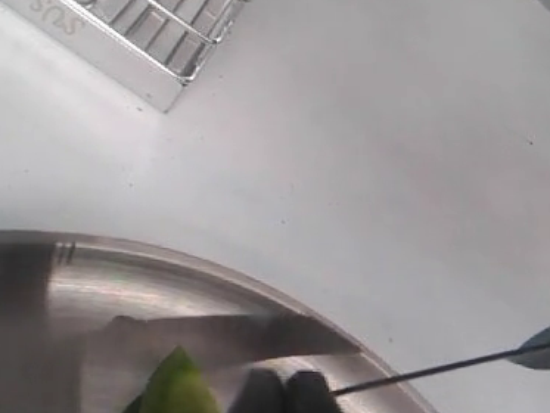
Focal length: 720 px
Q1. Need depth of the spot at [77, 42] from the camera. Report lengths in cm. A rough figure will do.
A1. 23 cm

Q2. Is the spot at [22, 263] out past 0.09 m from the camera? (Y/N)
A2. Y

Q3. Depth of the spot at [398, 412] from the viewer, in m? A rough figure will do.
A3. 0.22 m

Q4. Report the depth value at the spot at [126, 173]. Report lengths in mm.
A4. 217 mm

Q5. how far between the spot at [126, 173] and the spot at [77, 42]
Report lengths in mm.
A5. 48 mm

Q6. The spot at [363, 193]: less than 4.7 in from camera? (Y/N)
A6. N

